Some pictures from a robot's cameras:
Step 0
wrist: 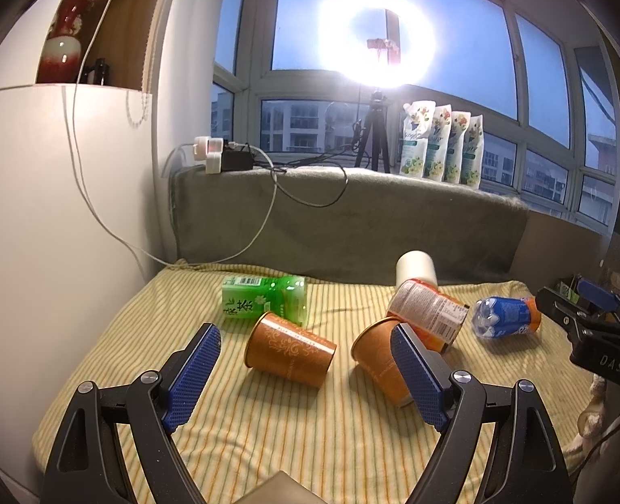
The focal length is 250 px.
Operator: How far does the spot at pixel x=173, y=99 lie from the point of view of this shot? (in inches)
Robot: 18.0 inches
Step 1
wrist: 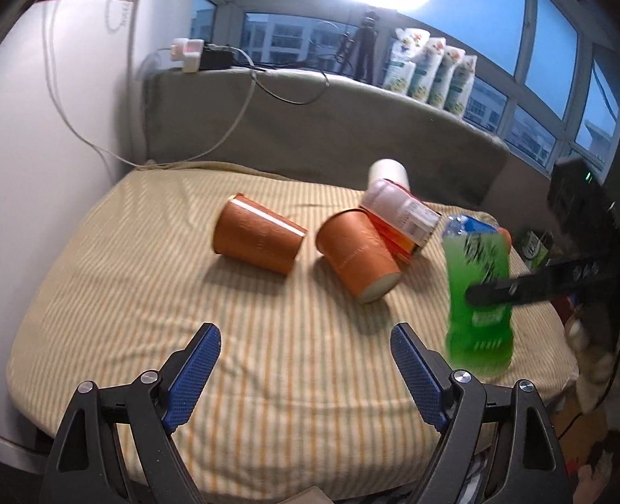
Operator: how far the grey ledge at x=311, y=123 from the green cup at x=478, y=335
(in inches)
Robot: 16.7 inches
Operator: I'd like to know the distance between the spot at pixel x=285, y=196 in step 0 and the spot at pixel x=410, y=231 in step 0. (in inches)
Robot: 10.0 inches
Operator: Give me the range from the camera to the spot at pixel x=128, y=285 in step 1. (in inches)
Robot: 8.4 inches
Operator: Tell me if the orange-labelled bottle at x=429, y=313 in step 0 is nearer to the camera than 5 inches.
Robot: No
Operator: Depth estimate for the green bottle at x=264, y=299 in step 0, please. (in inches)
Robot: 12.7 inches
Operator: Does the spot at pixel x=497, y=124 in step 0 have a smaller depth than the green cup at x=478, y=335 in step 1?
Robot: No
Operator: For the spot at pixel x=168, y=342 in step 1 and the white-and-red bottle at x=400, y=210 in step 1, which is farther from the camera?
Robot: The white-and-red bottle at x=400, y=210 in step 1
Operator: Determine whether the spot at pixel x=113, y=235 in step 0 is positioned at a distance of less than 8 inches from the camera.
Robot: No
